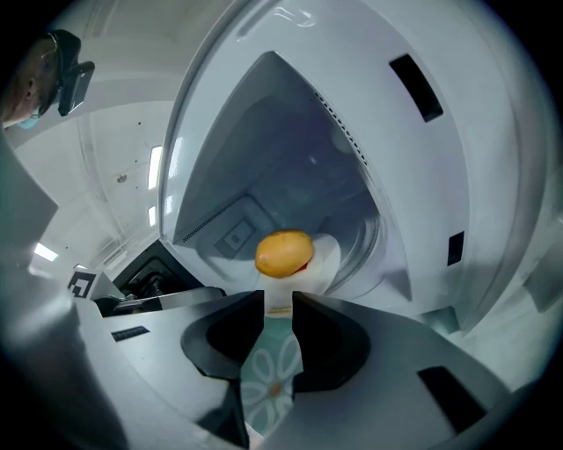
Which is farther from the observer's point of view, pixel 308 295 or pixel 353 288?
pixel 353 288

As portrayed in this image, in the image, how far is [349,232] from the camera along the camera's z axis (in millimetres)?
190

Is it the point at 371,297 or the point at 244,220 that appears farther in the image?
the point at 244,220

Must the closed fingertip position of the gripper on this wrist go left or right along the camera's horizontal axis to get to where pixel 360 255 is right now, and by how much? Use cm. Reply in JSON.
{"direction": "right", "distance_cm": 10.4}

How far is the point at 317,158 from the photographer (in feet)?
0.879

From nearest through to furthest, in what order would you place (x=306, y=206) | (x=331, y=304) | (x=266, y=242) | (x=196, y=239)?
(x=331, y=304)
(x=266, y=242)
(x=196, y=239)
(x=306, y=206)

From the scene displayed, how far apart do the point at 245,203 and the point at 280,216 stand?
4.28 inches

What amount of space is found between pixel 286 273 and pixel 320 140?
0.262 m

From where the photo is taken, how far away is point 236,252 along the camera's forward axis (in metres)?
0.314

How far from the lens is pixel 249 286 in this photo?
0.266 meters

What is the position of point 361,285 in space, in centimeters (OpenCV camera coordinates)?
(8.3, 6.0, 11.7)

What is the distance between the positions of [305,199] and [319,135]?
0.156 m

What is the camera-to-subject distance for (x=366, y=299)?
4.06 inches

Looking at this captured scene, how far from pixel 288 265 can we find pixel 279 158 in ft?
0.797

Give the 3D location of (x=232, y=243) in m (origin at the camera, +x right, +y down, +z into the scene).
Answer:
(-0.118, 0.042, 0.318)

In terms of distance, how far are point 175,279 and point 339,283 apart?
264 mm

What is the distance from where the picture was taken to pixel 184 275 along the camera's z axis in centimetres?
20.7

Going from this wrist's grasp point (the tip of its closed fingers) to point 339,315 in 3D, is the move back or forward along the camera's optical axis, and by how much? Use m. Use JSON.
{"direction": "back", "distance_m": 0.048}

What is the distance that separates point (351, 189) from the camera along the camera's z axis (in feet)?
0.908

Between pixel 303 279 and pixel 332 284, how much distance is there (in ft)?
0.132

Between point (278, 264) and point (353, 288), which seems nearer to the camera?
point (353, 288)

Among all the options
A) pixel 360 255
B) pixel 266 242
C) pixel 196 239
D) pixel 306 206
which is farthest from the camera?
pixel 306 206

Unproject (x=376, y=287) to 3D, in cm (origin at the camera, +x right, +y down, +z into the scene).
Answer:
(9.1, 5.9, 10.4)

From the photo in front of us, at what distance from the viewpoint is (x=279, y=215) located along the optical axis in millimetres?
399

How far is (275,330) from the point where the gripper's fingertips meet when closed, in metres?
0.142

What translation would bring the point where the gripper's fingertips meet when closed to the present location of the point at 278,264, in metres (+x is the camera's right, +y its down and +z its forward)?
(0.005, -0.004, 0.061)

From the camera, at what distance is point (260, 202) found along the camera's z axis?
394mm
